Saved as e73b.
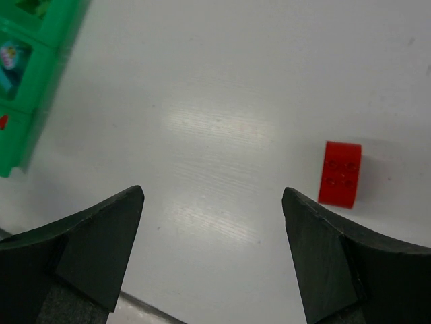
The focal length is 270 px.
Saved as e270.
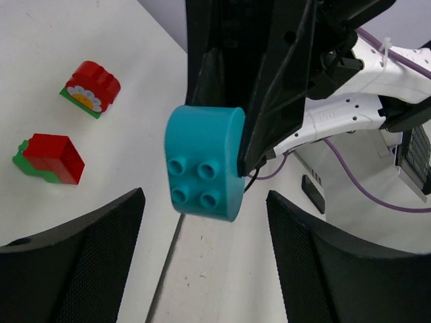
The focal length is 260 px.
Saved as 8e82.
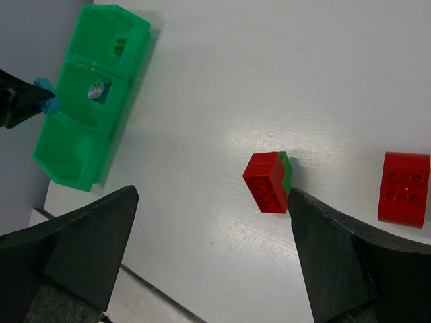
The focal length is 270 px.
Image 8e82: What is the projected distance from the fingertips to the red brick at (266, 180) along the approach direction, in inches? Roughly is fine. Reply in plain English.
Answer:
The along-axis distance from the fingertips to the red brick at (266, 180) works out to 3 inches.
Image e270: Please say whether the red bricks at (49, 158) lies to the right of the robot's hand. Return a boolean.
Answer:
False
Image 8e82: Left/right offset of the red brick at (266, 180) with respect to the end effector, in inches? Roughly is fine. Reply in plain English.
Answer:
The left/right displacement of the red brick at (266, 180) relative to the tool tip is 2 inches to the right.
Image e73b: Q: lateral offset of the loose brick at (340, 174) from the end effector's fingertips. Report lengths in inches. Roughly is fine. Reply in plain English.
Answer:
To line the gripper up with the loose brick at (340, 174), it needs to move 4 inches to the right.
